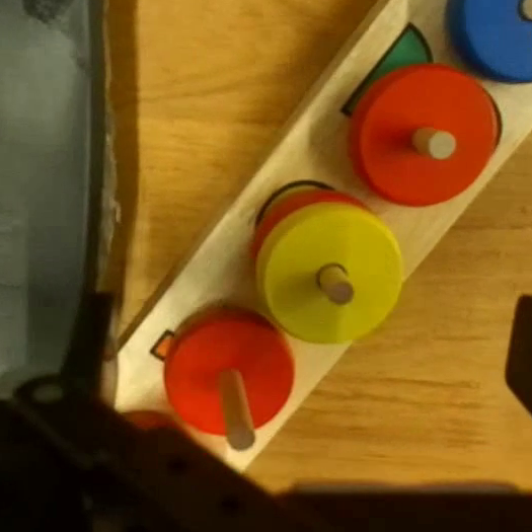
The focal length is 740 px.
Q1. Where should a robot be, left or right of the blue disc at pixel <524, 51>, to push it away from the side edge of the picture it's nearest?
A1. right

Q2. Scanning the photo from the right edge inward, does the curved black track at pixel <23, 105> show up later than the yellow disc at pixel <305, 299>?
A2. yes

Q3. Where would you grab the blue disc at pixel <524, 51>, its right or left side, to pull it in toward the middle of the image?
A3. left

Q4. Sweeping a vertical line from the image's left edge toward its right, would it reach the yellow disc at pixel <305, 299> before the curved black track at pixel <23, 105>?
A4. no

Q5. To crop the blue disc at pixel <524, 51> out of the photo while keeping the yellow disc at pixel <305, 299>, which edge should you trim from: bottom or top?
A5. top

